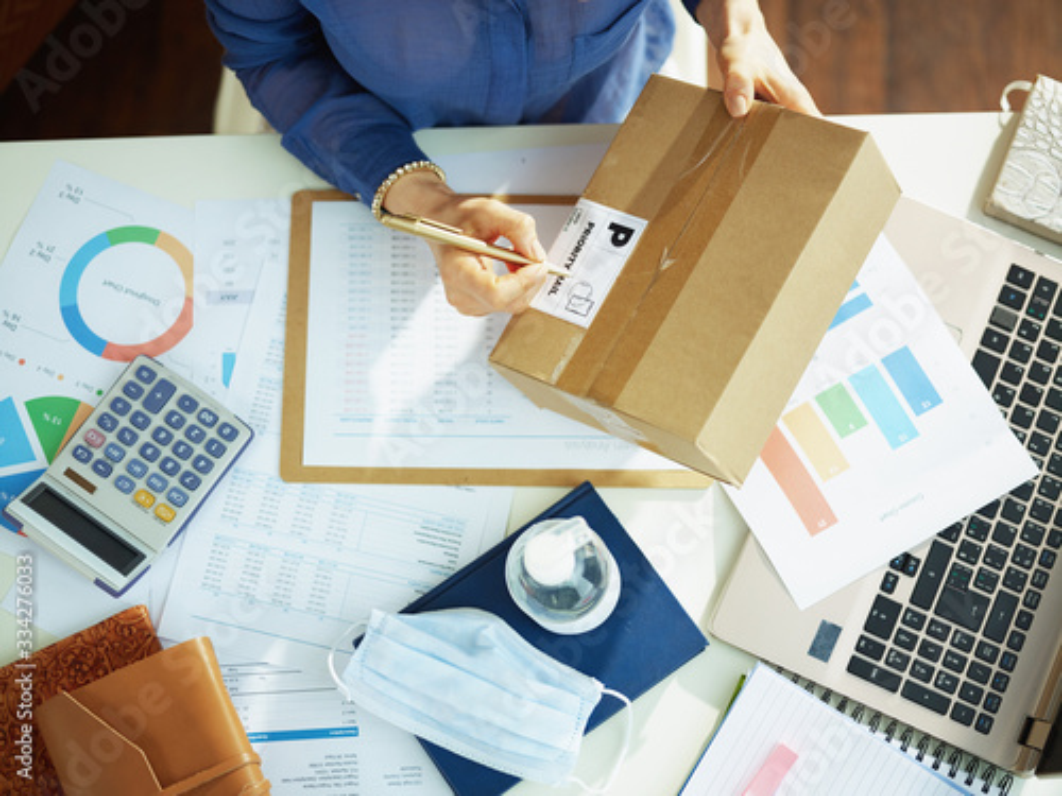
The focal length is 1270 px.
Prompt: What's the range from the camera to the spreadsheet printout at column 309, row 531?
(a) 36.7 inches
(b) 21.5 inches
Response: a

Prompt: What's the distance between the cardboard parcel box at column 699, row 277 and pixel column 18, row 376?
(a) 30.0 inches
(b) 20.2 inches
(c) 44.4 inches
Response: b

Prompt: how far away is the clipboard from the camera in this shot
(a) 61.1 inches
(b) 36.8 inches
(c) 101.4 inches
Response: b

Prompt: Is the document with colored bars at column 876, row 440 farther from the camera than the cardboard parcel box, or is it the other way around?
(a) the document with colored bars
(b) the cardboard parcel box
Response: a

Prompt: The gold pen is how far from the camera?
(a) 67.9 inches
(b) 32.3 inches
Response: b

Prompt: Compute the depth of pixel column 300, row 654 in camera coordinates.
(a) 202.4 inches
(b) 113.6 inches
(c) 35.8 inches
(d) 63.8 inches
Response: c

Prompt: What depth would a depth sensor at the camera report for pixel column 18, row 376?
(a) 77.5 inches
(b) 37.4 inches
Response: b

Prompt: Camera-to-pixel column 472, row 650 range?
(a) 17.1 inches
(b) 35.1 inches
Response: b

